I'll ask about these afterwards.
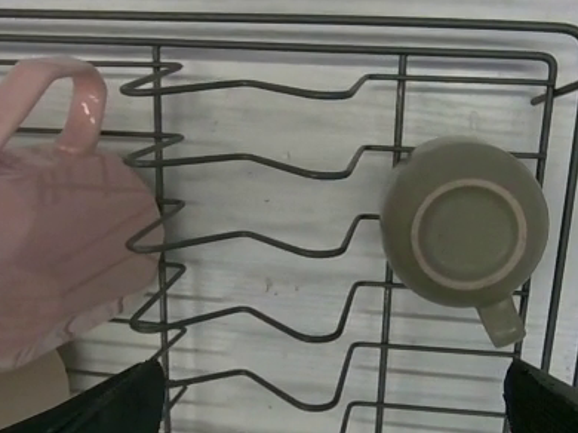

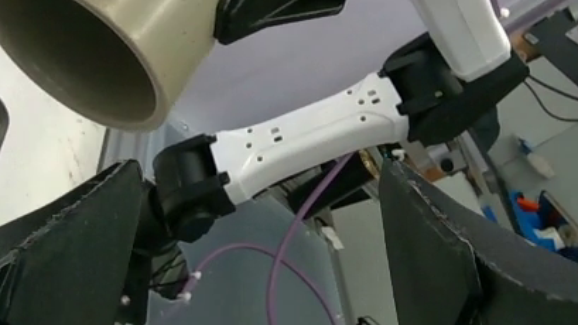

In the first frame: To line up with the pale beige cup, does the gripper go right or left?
right
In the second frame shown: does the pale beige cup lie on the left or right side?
left
